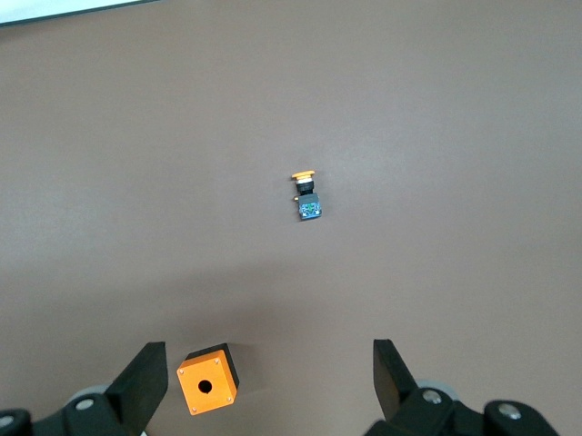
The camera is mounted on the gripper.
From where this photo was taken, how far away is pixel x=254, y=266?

approx. 60.5 cm

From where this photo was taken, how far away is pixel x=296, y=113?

approx. 59.5 cm

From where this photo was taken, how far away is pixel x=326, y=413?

approx. 61.2 cm

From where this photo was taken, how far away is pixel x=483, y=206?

approx. 59.8 cm

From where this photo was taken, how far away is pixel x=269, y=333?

approx. 60.8 cm

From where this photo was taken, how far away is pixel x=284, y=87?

approx. 59.4 cm

